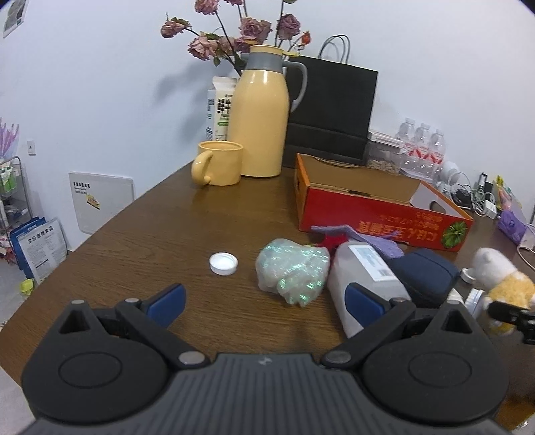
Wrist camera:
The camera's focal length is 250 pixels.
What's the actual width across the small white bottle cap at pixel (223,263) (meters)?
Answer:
0.031 meters
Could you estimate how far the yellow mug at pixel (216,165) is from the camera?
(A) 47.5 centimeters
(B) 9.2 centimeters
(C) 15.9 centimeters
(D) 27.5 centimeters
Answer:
A
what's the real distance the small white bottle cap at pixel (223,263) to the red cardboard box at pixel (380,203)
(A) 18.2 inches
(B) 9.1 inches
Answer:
B
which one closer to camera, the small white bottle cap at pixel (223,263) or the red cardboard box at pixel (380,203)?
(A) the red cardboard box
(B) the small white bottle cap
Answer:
B
